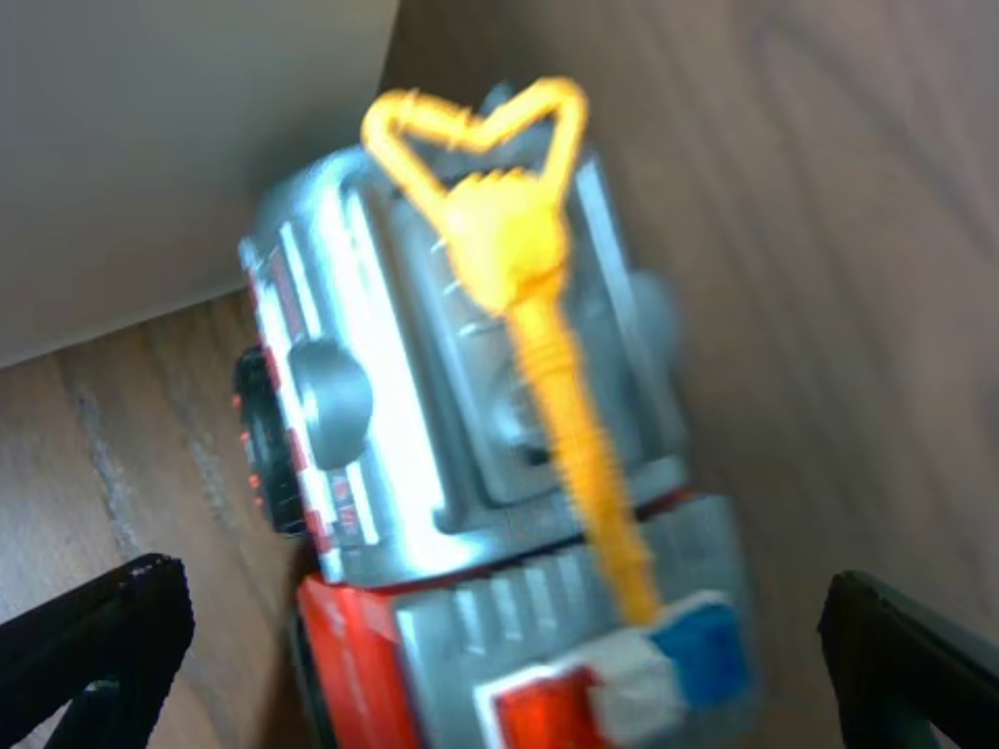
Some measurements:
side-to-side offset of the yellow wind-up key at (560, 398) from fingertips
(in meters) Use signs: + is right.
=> 0.007
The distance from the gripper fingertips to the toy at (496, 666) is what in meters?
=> 0.026
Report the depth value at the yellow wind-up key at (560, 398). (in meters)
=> 0.071
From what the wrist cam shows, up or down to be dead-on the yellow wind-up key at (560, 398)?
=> up
